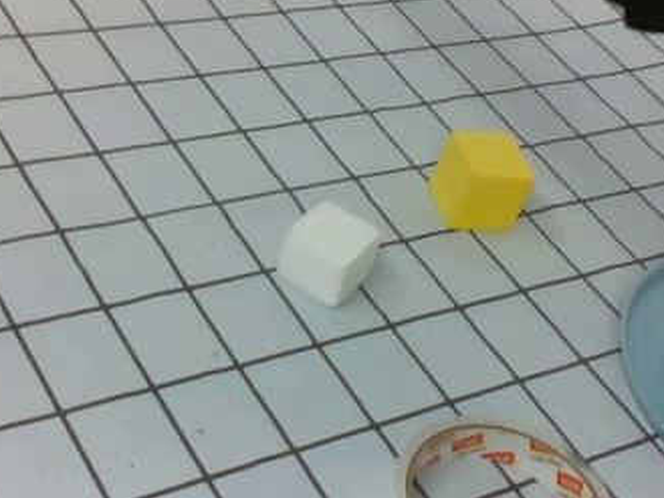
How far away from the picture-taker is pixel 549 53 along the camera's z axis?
0.750 m

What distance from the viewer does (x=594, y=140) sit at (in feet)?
2.269

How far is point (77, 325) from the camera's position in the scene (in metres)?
0.490

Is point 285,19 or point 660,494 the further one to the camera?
point 285,19

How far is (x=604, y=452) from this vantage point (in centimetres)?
51.5

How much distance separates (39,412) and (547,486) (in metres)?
0.203

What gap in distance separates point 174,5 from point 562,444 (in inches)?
13.28

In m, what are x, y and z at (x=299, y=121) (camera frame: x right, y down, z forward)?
(-0.017, -0.065, 0.634)

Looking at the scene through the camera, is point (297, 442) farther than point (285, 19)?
No

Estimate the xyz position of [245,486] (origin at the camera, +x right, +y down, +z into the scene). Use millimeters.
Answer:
(-33, 90, 452)

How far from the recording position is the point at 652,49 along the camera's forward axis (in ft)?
2.582

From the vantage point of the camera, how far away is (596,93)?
0.729 meters

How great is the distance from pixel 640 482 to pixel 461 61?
0.982 ft

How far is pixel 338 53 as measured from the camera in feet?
2.266

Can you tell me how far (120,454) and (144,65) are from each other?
25.3 cm

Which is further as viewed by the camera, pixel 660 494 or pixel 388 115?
pixel 388 115

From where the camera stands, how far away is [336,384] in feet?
1.651

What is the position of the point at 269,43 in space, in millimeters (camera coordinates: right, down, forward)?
(-34, -112, 679)

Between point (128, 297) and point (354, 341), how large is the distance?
9.8 centimetres

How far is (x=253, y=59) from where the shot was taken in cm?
66.4

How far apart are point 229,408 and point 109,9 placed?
276mm
